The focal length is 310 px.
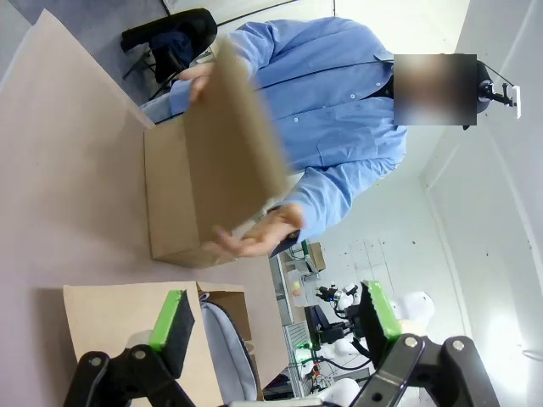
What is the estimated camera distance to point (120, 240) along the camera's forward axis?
0.383 m

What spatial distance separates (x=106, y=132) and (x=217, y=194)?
0.195 meters

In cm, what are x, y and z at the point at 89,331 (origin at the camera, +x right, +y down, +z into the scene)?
(-16.5, 11.2, 23.1)

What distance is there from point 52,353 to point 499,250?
3696 millimetres

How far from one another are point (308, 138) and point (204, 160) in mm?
369

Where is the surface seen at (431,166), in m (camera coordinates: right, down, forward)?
(2.340, -0.606, 4.069)

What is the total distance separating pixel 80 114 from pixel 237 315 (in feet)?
1.442

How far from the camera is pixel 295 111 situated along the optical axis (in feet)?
2.371

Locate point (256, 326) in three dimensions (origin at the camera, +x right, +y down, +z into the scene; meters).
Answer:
(-0.044, 0.352, 0.874)

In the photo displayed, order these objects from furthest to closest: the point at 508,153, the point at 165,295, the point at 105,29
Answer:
1. the point at 508,153
2. the point at 105,29
3. the point at 165,295

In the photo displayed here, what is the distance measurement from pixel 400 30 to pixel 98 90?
10.371 feet

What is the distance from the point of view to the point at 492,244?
111.52 inches

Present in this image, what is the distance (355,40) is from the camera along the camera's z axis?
0.656 metres

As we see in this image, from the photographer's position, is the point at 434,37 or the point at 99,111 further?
the point at 434,37

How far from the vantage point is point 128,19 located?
1832 millimetres

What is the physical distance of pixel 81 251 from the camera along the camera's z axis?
0.305 meters

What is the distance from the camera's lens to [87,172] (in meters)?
0.344

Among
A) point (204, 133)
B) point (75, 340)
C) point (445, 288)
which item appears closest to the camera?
point (75, 340)

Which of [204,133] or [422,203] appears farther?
[422,203]

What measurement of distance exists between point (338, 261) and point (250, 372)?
147.97 inches

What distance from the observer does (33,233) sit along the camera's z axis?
0.785 feet

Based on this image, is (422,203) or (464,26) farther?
(422,203)

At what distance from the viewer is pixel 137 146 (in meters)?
0.485
